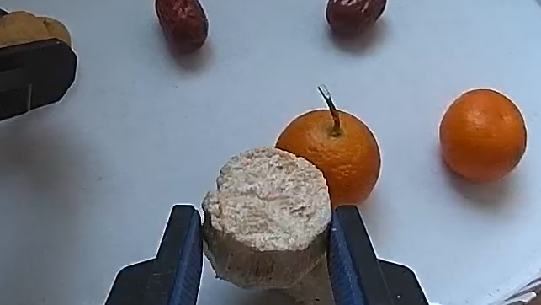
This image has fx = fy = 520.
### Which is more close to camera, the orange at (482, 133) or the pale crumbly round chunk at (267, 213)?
the pale crumbly round chunk

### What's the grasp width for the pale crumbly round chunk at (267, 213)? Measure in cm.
2.8 centimetres

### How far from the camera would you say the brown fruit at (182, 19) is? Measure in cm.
17.9 centimetres

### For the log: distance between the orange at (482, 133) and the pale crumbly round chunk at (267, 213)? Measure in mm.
86 millimetres

